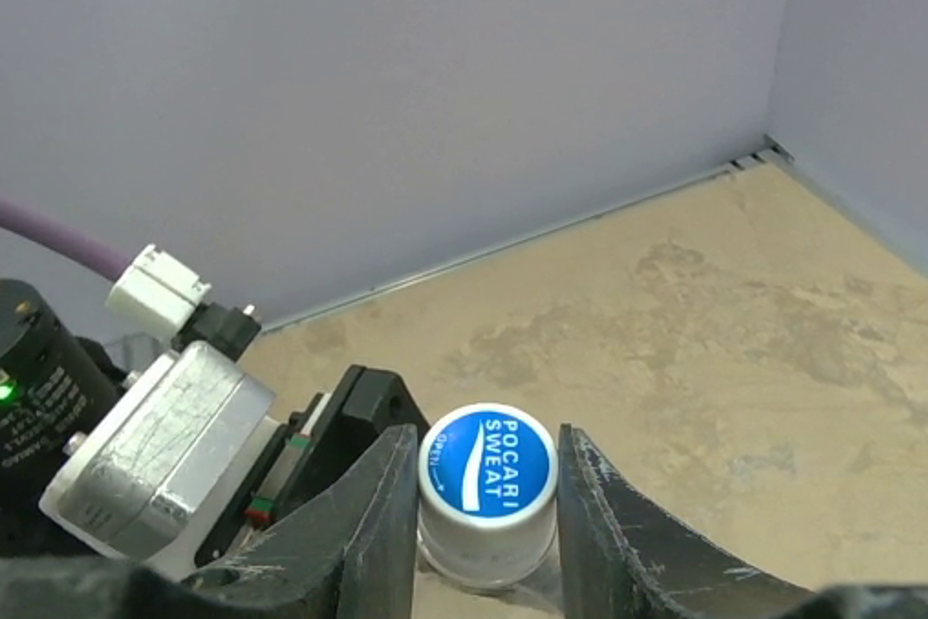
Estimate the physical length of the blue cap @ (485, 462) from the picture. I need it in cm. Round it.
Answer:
Roughly 4 centimetres
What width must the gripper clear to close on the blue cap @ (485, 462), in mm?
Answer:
Roughly 19 millimetres
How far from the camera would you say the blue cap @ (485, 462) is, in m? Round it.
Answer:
Roughly 0.13 metres
